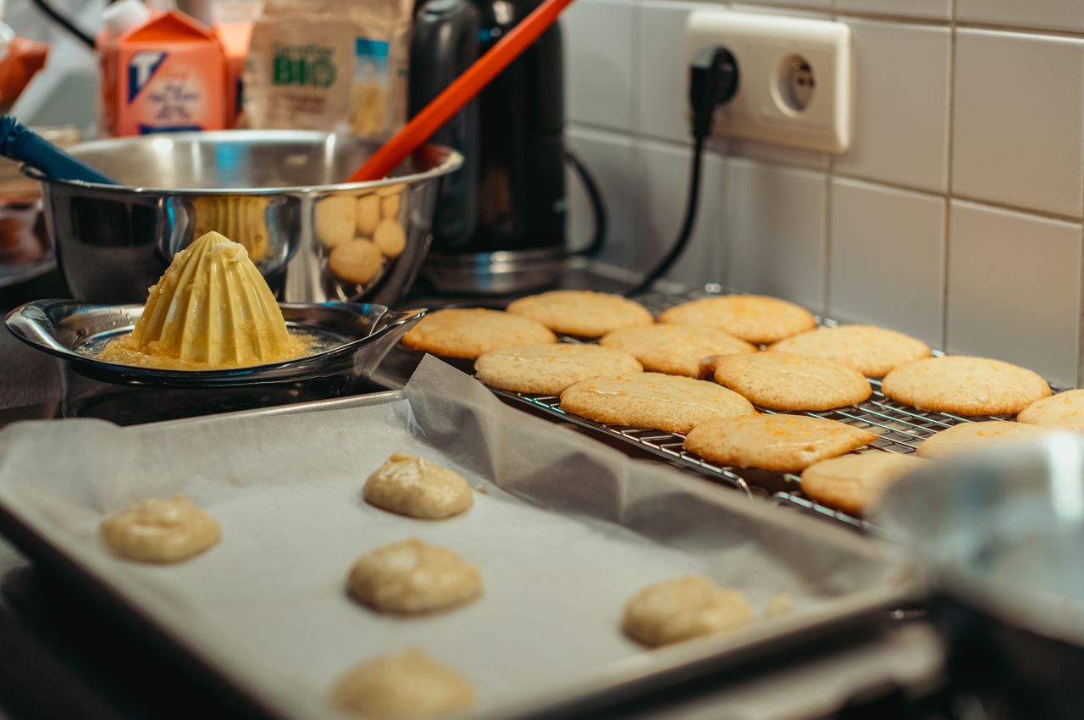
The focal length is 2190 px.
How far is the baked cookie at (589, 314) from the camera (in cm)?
151.6
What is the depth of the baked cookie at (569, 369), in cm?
138.6
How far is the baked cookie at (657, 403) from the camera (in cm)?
131.9
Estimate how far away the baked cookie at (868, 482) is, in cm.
119.6
